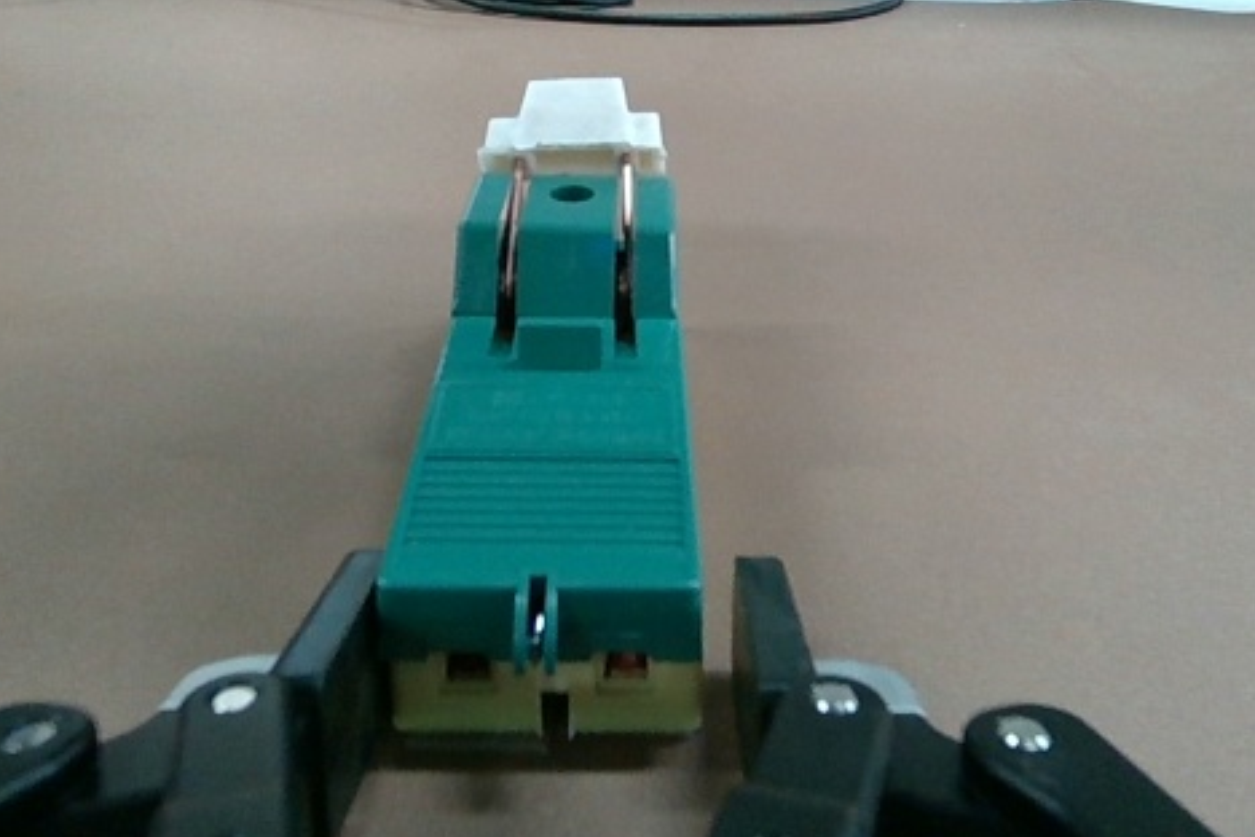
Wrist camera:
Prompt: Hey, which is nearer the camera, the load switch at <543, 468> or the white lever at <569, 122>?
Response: Should be the load switch.

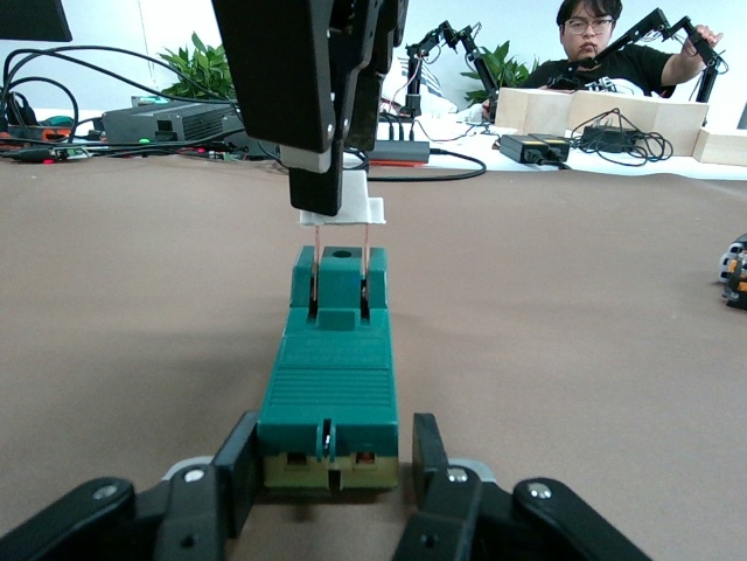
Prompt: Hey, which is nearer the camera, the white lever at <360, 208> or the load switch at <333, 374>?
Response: Should be the load switch.

